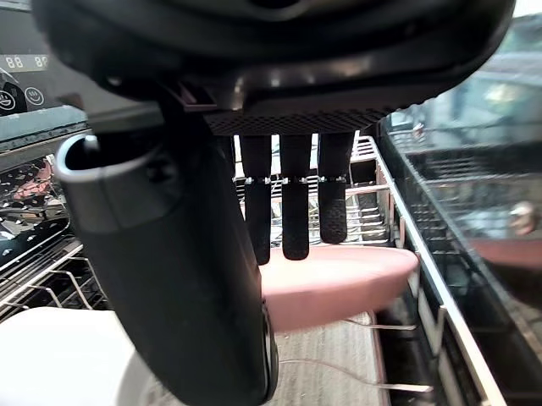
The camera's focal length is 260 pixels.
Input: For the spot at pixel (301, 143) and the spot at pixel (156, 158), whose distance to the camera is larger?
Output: spot at pixel (301, 143)
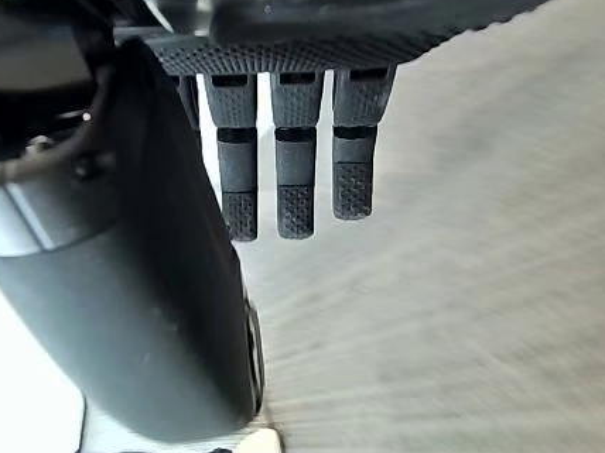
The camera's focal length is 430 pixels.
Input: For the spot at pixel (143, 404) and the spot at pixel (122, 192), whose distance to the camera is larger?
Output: spot at pixel (143, 404)
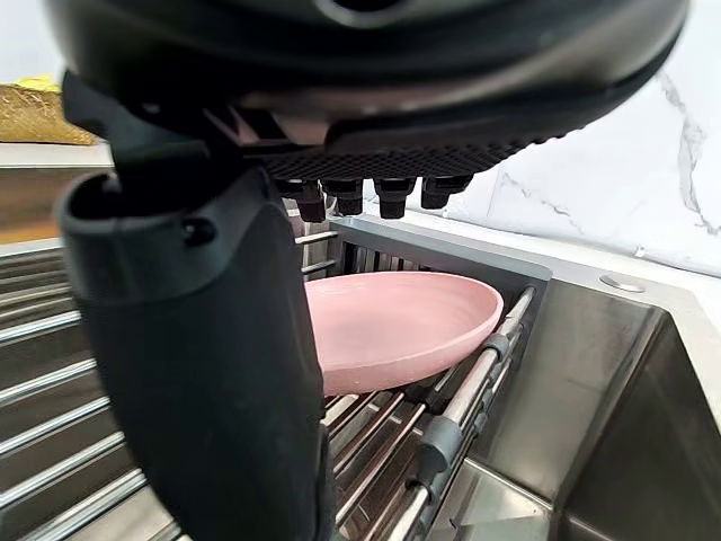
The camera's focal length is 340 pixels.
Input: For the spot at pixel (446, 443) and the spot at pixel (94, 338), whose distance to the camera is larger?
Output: spot at pixel (446, 443)
